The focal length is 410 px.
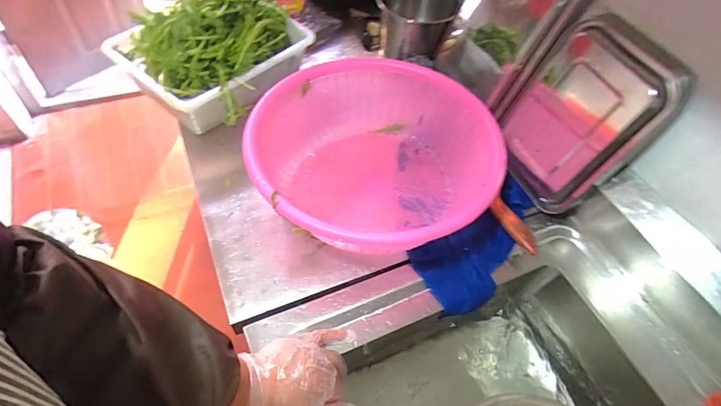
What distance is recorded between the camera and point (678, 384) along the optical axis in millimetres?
579

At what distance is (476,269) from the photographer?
0.606 m

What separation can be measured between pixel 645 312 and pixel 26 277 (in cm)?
74.0

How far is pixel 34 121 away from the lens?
1.878 meters

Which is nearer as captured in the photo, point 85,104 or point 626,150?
point 626,150

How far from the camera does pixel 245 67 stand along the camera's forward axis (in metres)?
0.720

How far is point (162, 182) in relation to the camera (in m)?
1.660

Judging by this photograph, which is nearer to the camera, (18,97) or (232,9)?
(232,9)

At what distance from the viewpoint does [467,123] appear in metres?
0.657

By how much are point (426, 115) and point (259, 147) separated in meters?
0.305

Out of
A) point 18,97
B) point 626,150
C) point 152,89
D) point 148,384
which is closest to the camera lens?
point 148,384

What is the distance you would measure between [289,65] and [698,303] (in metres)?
0.770

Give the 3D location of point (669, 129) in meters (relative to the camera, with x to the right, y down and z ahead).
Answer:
(0.429, -0.101, 0.563)

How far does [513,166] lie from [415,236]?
1.138 feet

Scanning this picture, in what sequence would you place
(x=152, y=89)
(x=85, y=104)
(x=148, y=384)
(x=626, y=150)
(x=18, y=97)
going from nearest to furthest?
(x=148, y=384), (x=626, y=150), (x=152, y=89), (x=18, y=97), (x=85, y=104)

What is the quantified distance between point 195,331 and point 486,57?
117.9 centimetres

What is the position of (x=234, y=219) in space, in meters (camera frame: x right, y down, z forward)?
(-0.197, 0.026, 0.637)

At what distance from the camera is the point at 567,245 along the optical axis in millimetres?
665

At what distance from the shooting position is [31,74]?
185.9cm

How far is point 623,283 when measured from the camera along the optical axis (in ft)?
2.062

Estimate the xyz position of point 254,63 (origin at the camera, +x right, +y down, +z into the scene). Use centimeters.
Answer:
(-18.8, -24.8, 72.1)

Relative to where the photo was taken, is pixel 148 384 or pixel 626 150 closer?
pixel 148 384

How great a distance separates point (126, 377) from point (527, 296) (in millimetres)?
645
